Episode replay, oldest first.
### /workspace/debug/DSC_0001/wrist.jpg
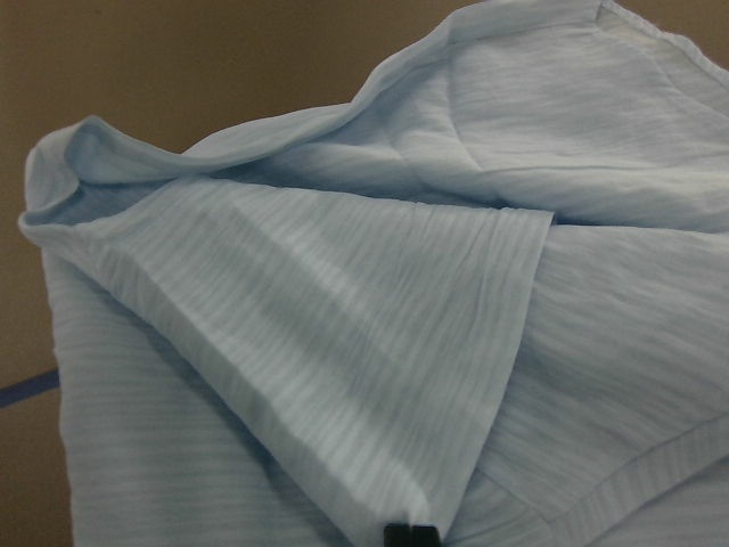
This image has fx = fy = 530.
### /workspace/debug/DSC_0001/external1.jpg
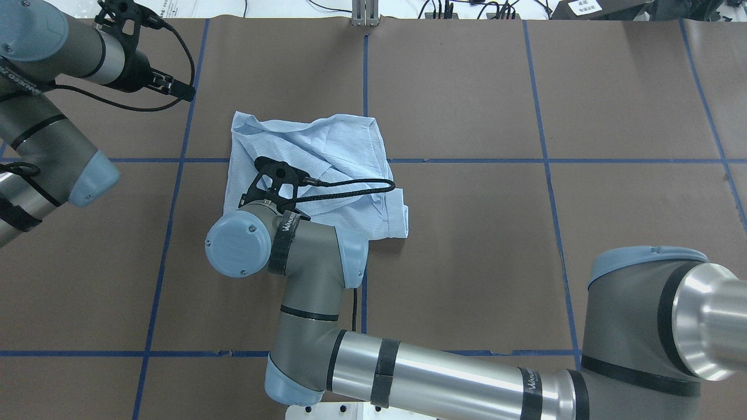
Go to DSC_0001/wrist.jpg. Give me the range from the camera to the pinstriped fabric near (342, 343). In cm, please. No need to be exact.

19

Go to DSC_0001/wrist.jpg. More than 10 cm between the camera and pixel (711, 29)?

yes

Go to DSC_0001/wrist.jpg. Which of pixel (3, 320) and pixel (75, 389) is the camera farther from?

pixel (3, 320)

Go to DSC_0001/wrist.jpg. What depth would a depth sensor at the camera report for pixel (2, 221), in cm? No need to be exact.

31

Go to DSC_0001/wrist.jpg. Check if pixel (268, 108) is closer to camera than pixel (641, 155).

no

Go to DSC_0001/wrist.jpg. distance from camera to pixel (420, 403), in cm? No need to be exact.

18

